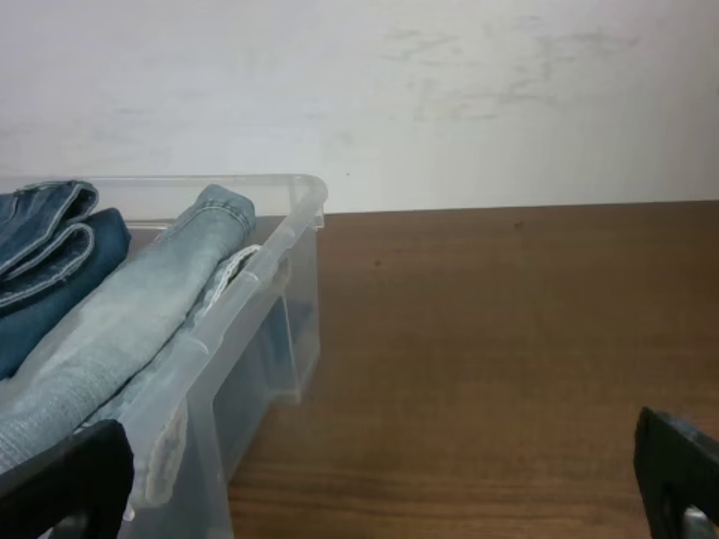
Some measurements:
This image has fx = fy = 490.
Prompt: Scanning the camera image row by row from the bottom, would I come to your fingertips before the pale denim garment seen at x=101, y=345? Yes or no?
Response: yes

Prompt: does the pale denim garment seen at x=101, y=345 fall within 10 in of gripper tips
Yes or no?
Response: yes

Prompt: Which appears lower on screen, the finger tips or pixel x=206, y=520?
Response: pixel x=206, y=520

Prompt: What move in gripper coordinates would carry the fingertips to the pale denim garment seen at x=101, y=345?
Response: 4.9 in left, then 2.3 in down, then 4.8 in forward

